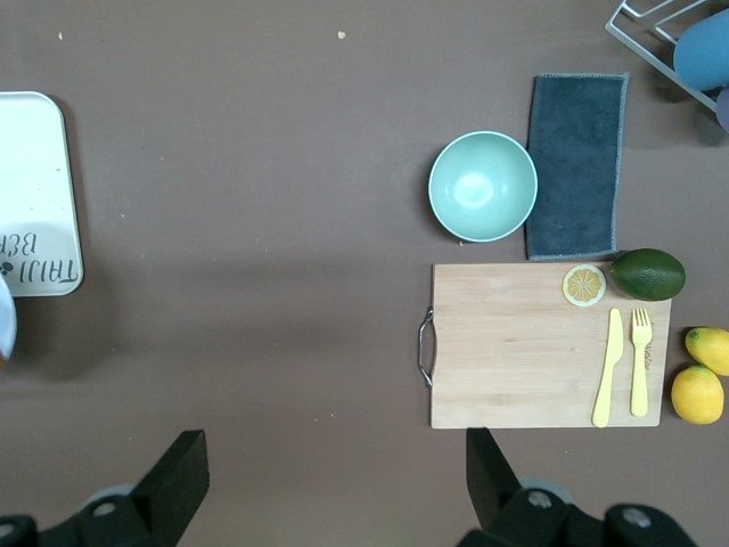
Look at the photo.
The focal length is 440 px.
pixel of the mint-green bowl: column 483, row 186
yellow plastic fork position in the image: column 640, row 360
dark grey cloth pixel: column 578, row 165
